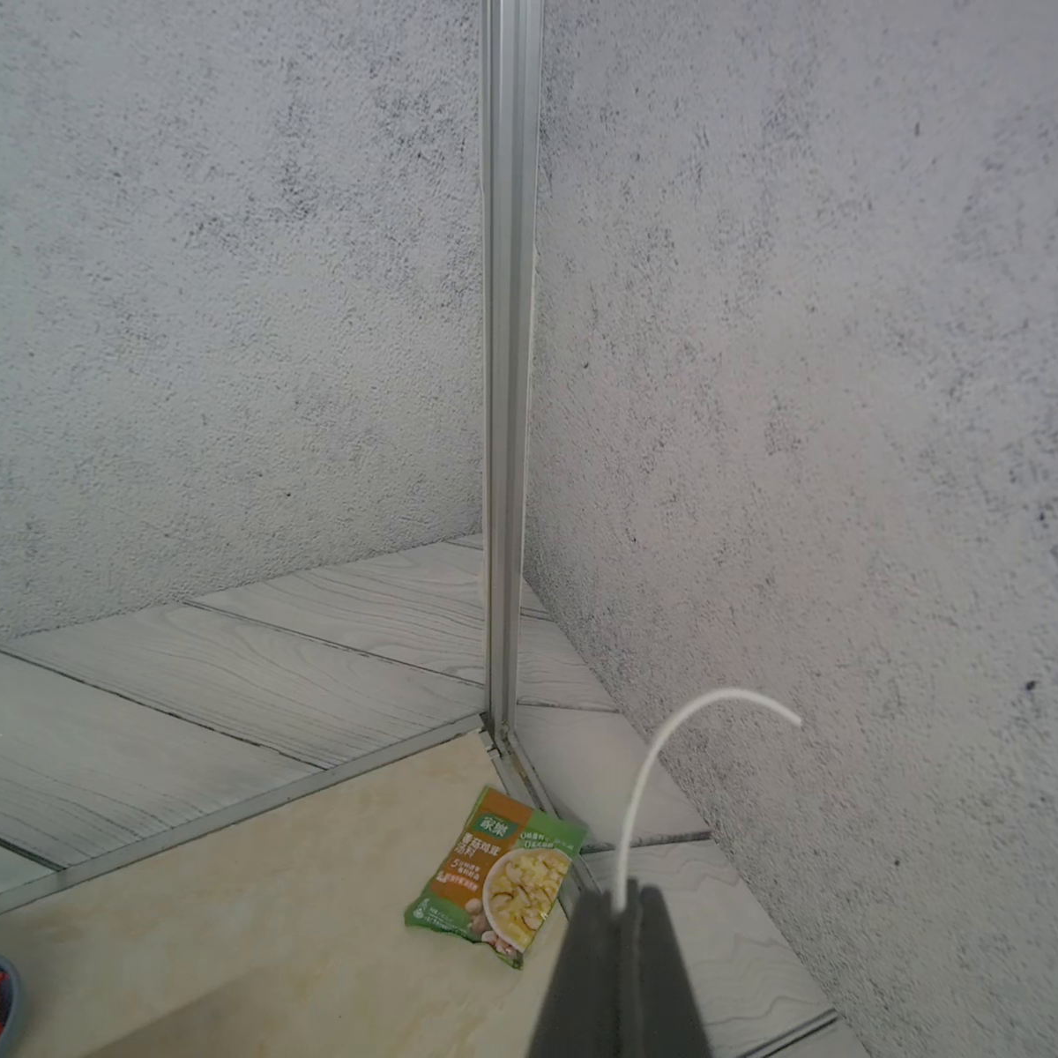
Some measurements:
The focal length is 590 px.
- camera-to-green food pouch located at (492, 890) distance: 58.0 centimeters
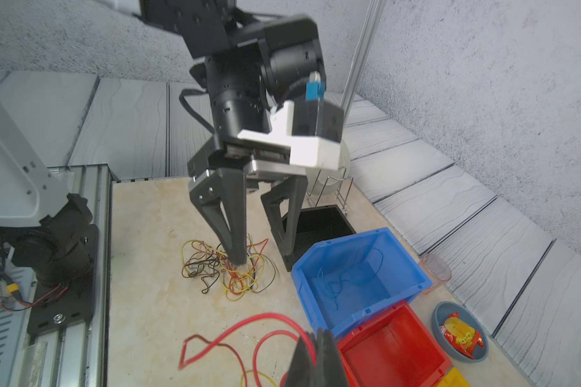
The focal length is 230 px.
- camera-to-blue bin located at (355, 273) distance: 55.9 centimeters
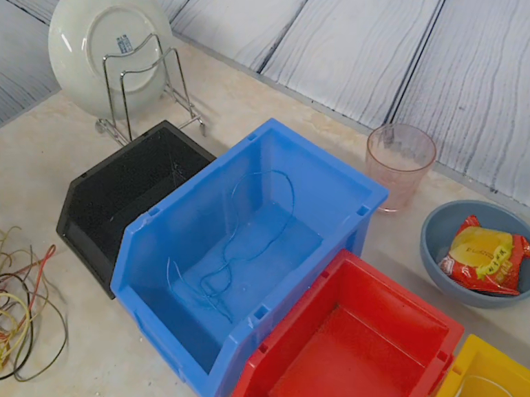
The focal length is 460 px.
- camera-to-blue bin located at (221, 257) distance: 52.6 centimeters
